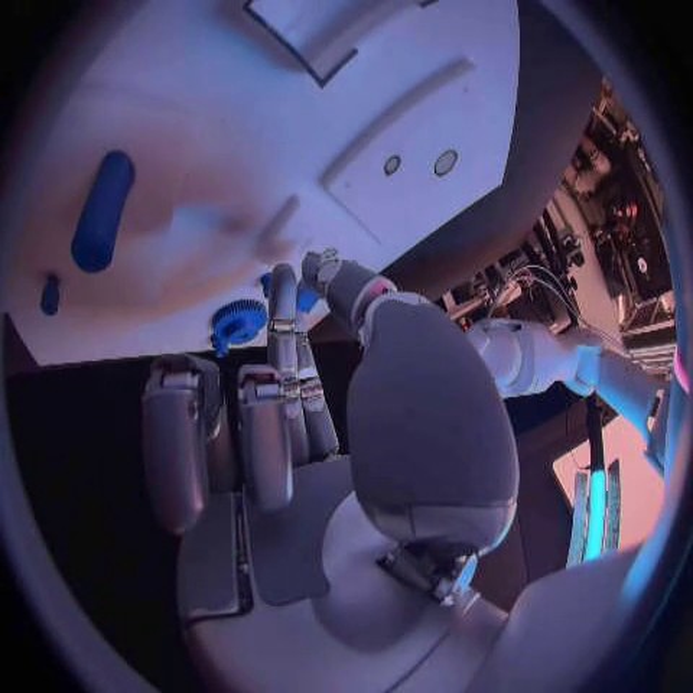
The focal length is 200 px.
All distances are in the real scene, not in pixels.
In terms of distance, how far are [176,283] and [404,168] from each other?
0.182m

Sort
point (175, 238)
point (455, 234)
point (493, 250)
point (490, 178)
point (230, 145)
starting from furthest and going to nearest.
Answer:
1. point (493, 250)
2. point (455, 234)
3. point (490, 178)
4. point (175, 238)
5. point (230, 145)

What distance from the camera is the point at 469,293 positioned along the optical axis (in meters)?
1.328

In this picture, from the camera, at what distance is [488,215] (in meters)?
0.223

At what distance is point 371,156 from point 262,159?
0.064m

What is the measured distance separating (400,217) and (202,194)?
0.516ft

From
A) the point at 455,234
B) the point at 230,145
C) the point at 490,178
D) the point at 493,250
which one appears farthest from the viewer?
the point at 493,250

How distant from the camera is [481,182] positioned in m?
0.146

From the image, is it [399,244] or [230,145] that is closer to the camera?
[230,145]

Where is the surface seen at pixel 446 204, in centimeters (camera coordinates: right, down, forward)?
(11.0, -11.8, 16.6)

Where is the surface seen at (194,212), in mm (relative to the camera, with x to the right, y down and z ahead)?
(-85, -61, 82)

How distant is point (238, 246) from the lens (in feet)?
0.400

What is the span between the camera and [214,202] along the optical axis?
0.281ft

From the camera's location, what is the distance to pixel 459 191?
0.497 feet

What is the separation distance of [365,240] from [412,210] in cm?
5.0

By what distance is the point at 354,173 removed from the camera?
10.4cm

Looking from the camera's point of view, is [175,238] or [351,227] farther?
[351,227]

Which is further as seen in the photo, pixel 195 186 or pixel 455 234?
pixel 455 234

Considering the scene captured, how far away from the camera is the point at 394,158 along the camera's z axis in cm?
10.1

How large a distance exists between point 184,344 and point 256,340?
0.341 ft

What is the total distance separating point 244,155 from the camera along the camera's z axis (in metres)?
0.073

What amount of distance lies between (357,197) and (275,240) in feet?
0.211

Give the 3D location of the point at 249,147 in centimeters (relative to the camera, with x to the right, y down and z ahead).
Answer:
(-4.6, -7.9, 7.1)
